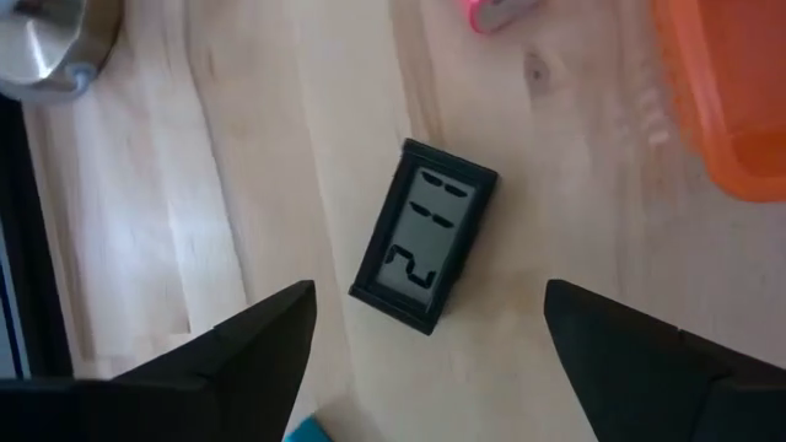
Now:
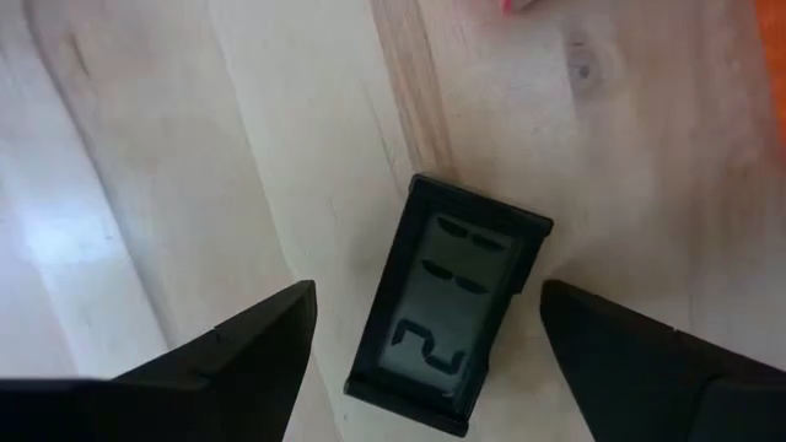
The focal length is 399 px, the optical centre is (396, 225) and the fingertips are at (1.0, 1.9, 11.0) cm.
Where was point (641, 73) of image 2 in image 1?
[579, 75]
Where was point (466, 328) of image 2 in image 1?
[437, 253]
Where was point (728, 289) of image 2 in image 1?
[649, 236]
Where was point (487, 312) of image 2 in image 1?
[453, 242]
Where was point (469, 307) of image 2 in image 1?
[441, 237]
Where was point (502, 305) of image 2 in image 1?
[466, 239]
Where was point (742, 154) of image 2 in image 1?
[655, 134]
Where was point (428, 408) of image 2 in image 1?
[405, 311]
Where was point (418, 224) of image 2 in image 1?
[408, 174]
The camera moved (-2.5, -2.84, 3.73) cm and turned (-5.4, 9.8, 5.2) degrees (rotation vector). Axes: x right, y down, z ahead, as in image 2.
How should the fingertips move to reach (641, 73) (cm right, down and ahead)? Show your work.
Same point in image 1: (579, 75)
Lens distortion: small
Corrected for the turn = (579, 75) rotated by (5.4, -9.8, -5.2) degrees = (492, 28)
Disparity in x = 492 - 641 = -149 px
Pixels from centre = 492 - 396 = 96 px
Depth = (focal length × move right - pixels from centre × move ahead) / disparity = (399 × (-2.5) - 96 × 3.73) / (-149) = (-997.5 - 358.08) / (-149) = -1355.58 / (-149) = 9.1 cm
Right of the camera = (x - centre x) × depth / focal length = (641 - 396) × 9.1 / 399 = 5.6 cm
Down from the camera = (y - centre y) × depth / focal length = (73 - 225) × 9.1 / 399 = -3.5 cm
From the fingertips = (right, down, depth) - fingertips = (5.6, -3.5, 9.1) - (1.0, 1.9, 11.0) = (4.6, -5.4, -1.9) cm
Between the fingers? no
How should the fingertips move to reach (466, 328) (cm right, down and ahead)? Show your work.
Same point in image 1: (437, 253)
Lens distortion: small
Corrected for the turn = (437, 253) rotated by (5.4, -9.8, -5.2) degrees = (369, 215)
Disparity in y = 215 - 328 = -113 px
Pixels from centre = 215 - 225 = -10 px
Depth = (focal length × move down - pixels from centre × move ahead) / disparity = (399 × (-2.84) - (-10) × 3.73) / (-113) = (-1133.16 - (-37.3)) / (-113) = -1095.86 / (-113) = 9.7 cm
Right of the camera = (x - centre x) × depth / focal length = (466 - 396) × 9.7 / 399 = 1.7 cm
Down from the camera = (y - centre y) × depth / focal length = (328 - 225) × 9.7 / 399 = 2.5 cm
From the fingertips = (right, down, depth) - fingertips = (1.7, 2.5, 9.7) - (1.0, 1.9, 11.0) = (0.7, 0.6, -1.3) cm
Between the fingers? yes
